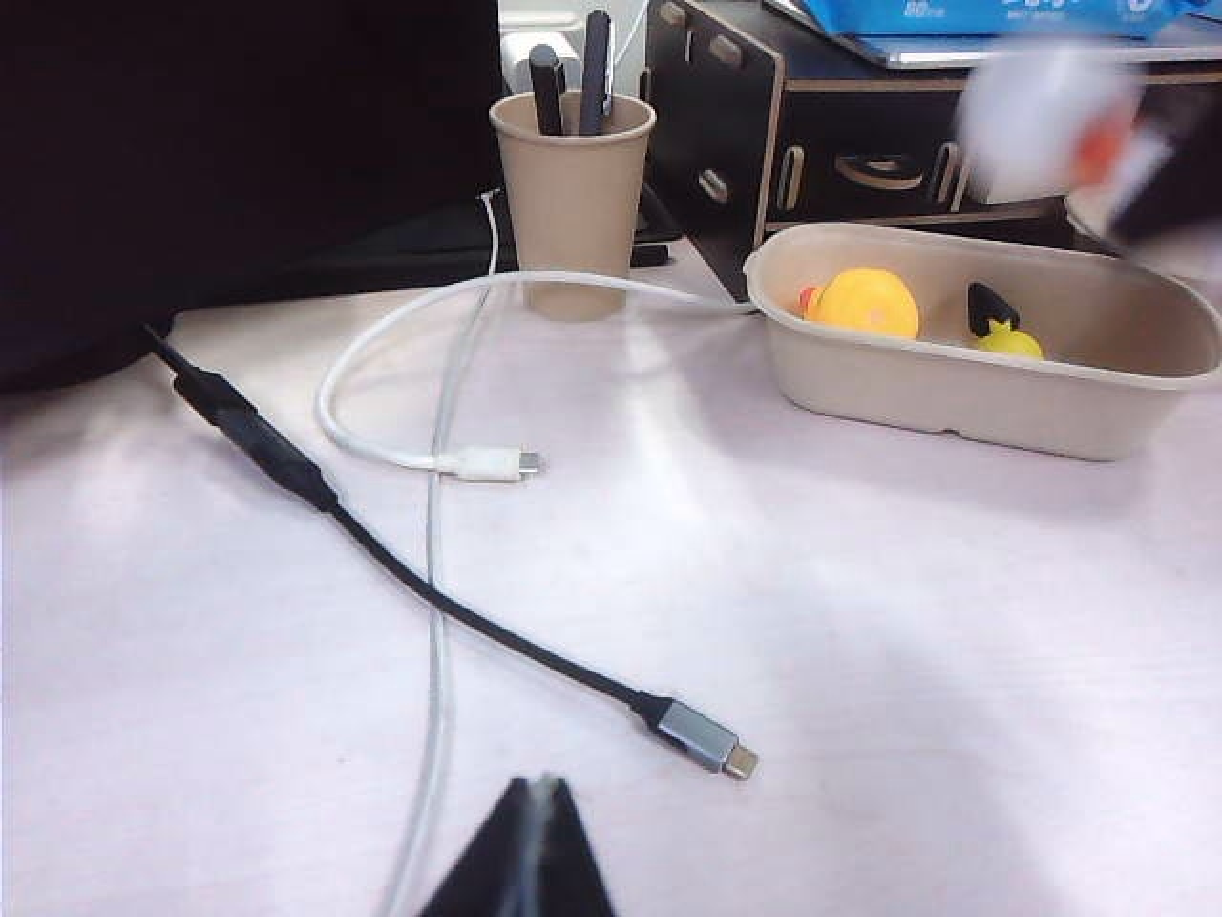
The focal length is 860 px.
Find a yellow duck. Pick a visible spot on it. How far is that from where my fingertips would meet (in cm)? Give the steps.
Where the fingertips would meet: pixel (542, 808), depth ≈ 9.5 cm
Yellow duck: pixel (869, 304), depth ≈ 37.6 cm
Ahead = object depth − fingertip depth = 37.6 − 9.5 = 28.1 cm
Right of the fingertips ≈ 11.4 cm
Down from the fingertips ≈ -10.6 cm
Total distance = √(ahead² + right² + down²) = √(28.1² + 11.4² + (-10.6)²) = 32.1 cm
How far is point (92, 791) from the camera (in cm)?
22.6
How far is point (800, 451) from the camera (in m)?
0.353
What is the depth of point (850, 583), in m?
0.293
